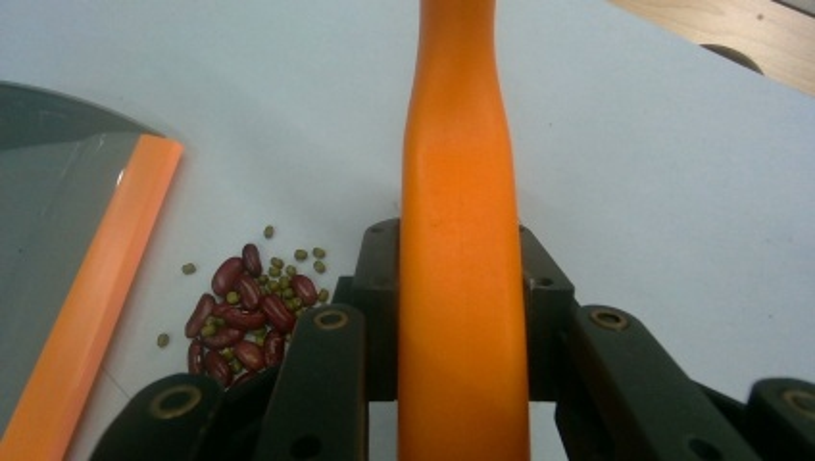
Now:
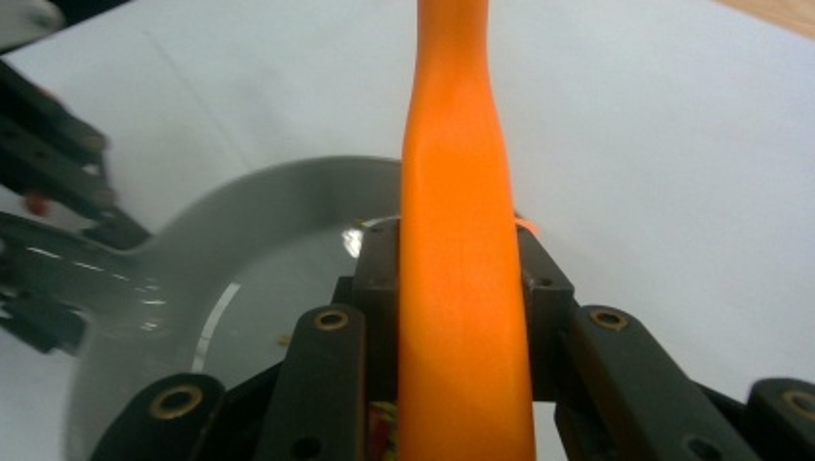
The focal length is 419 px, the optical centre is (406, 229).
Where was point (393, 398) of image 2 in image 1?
on the gripper
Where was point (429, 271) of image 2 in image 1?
moved
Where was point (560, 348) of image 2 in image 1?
on the gripper
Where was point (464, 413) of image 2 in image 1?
moved
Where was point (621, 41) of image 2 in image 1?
out of view
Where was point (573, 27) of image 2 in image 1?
out of view
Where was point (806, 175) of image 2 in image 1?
hidden
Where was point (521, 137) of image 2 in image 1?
[195, 53]
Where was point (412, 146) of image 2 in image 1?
moved
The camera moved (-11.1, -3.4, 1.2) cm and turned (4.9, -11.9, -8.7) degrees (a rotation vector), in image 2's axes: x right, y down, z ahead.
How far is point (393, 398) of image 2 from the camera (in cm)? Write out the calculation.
Match in image 1: it moves with the camera, so can't triangulate
Estimated depth ≈ 7.8 cm
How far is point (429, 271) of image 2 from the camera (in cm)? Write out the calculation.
Match in image 1: it moved, so can't triangulate
Estimated depth ≈ 7.8 cm
